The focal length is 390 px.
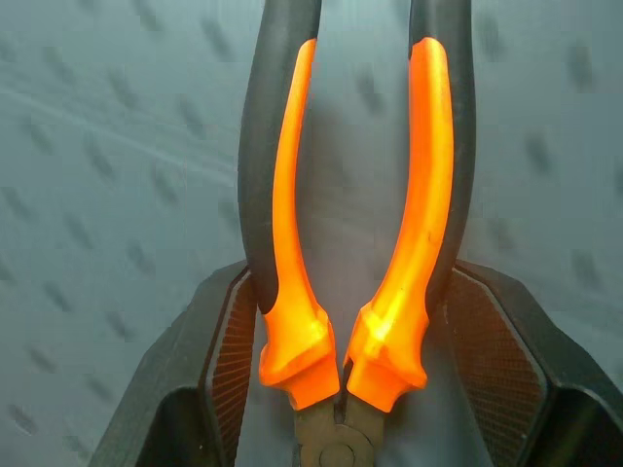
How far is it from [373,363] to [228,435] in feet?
0.117

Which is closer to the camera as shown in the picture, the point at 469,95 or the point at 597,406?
the point at 597,406

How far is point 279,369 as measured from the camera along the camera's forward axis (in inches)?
3.32

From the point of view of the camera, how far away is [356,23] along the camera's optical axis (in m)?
0.106

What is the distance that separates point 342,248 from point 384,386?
41mm

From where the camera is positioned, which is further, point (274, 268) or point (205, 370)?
point (274, 268)

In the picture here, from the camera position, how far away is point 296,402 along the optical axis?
90 millimetres

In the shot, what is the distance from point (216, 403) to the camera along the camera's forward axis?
0.061m

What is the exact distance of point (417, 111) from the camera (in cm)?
8.1

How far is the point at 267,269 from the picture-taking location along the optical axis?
0.271ft

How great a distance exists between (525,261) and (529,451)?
5.8cm

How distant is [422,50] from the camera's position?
0.252ft

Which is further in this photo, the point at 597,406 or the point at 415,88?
the point at 415,88

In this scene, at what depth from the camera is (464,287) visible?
8.6 centimetres

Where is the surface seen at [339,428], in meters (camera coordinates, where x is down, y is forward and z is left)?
(0.047, 0.092, -0.008)

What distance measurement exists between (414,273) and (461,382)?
0.086 feet

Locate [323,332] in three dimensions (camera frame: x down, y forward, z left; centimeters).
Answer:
(2.3, 8.9, -0.4)

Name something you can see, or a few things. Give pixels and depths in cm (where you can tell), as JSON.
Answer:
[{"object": "long-nose pliers", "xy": [387, 331], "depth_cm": 8.6}, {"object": "dark grey pegboard", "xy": [107, 195]}]
